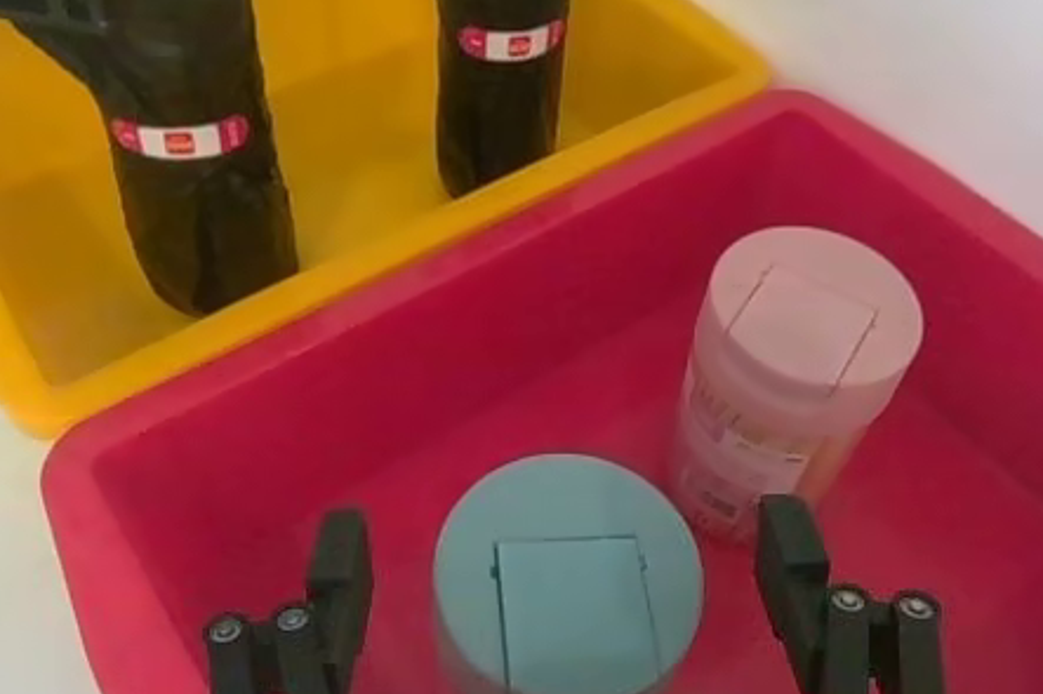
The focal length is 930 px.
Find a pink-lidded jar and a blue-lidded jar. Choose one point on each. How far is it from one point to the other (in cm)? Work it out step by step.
Pink-lidded jar: pixel (794, 361), depth: about 20.1 cm
Blue-lidded jar: pixel (568, 610), depth: about 16.0 cm
Gap in the image plane: about 6.6 cm
Depth gap = 20.1 - 16.0 = 4.1 cm
Distance = sqrt(gap in the image plane^2 + depth gap^2) = sqrt(6.6^2 + 4.1^2) = 7.8 cm
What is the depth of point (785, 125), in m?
0.282
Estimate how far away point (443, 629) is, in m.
0.162
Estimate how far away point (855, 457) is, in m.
0.275
